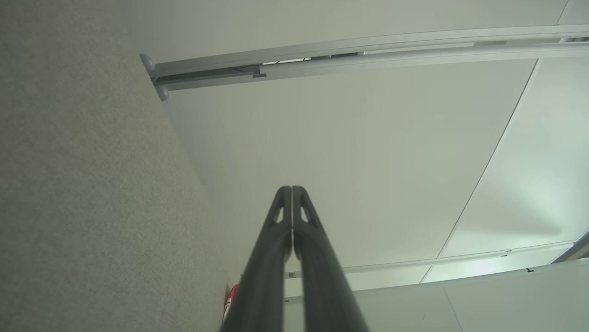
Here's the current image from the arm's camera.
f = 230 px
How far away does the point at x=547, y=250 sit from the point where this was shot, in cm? The camera is 117.4cm from the point at x=547, y=250.
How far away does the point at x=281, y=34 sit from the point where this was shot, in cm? The camera is 52.7cm from the point at x=281, y=34.
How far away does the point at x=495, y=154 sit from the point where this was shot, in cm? The camera is 77.5cm from the point at x=495, y=154.
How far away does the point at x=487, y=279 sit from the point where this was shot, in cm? The camera is 120.6cm from the point at x=487, y=279.
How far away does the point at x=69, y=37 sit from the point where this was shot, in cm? The camera is 17.9cm from the point at x=69, y=37.
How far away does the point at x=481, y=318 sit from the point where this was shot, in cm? The camera is 105.8cm from the point at x=481, y=318.
